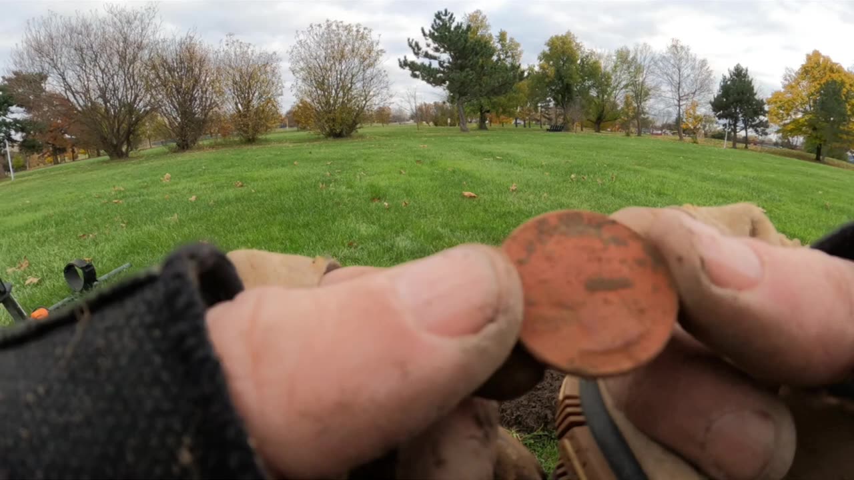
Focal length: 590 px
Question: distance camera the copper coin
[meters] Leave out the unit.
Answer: 0.067

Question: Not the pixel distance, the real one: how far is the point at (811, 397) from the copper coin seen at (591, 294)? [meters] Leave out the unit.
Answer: 0.045

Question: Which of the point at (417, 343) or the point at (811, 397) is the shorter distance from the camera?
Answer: point at (417, 343)

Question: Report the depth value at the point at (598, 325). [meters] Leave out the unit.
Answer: 0.066

